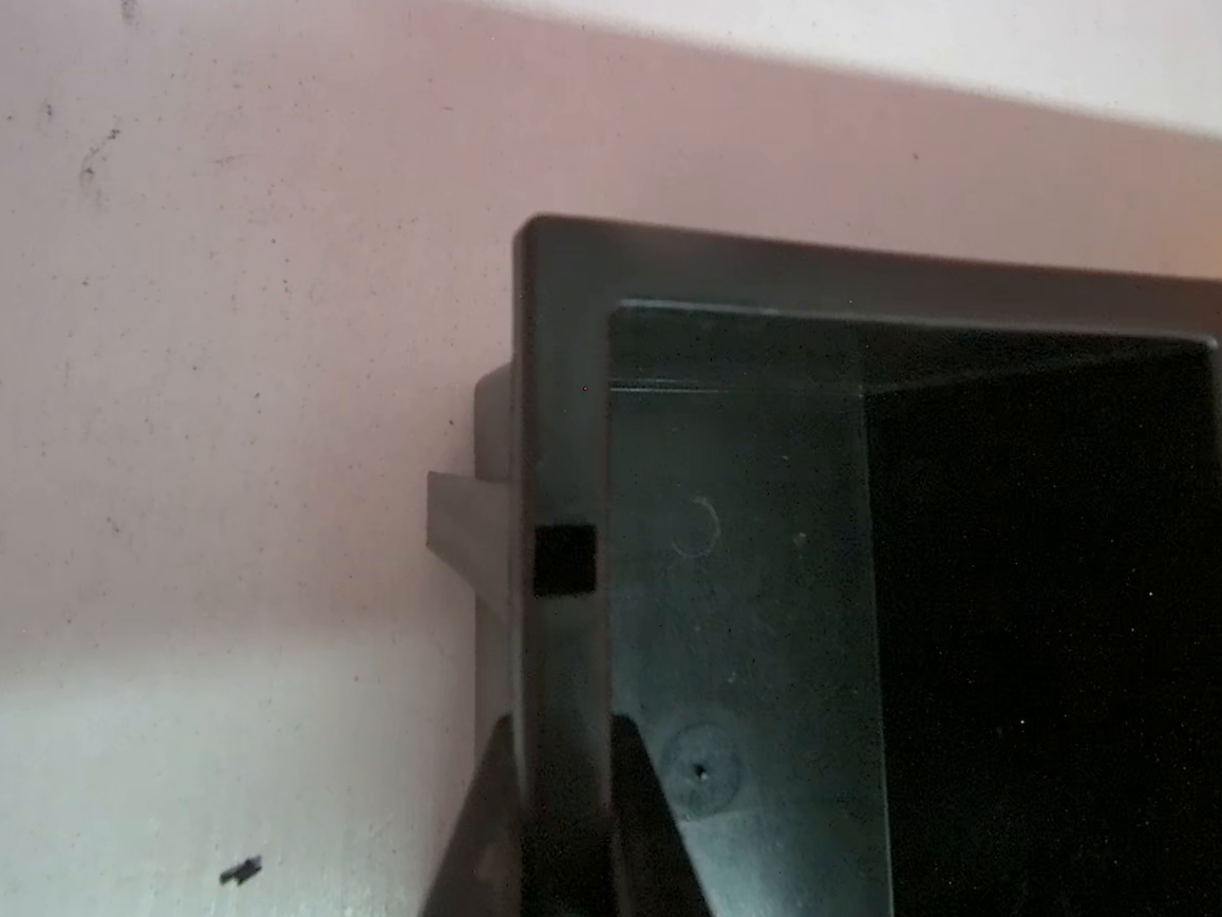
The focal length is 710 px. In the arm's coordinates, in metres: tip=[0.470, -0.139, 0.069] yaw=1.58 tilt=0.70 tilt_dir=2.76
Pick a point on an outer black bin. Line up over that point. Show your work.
Outer black bin: pixel (887, 513)
Spot straight below the gripper: (463, 675)
Error right in the picture ≈ 0.098 m
Error up in the picture ≈ 0.029 m
Picture right, in the arm's axes = (cos(yaw), sin(yaw)) = (cos(1.58), sin(1.58)) = (-0.009, 1.000)
Picture up, in the arm's axes = (-sin(yaw), cos(yaw)) = (-1.000, -0.009)
Move = error right × picture right + error up × picture up = 0.098 × (-0.009, 1.000) + 0.029 × (-1.000, -0.009) = (-0.030, 0.098) m
Target = tip + move = (0.470, -0.139) + (-0.030, 0.098) = (0.440, -0.041) m
Length of the move = √((-0.030)² + 0.098²) = 0.102 m
Lined up before moving (within 0.02 m)? 0.102 ≥ 0.02, so no
